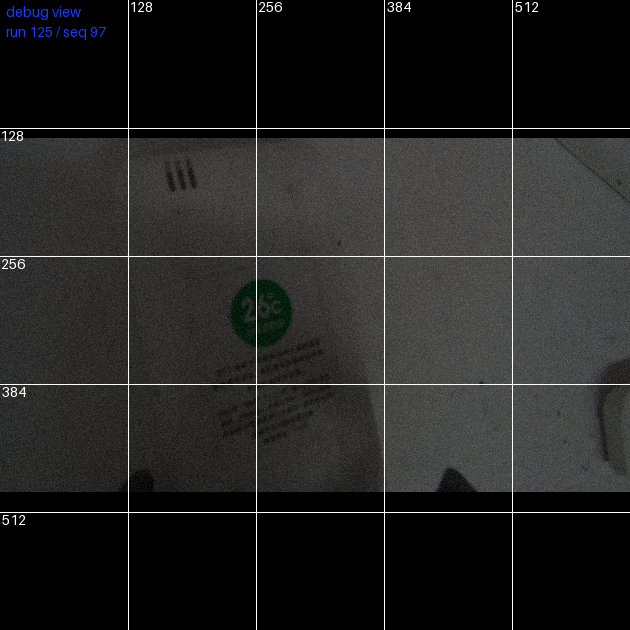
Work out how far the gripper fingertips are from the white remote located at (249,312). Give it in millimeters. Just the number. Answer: 40
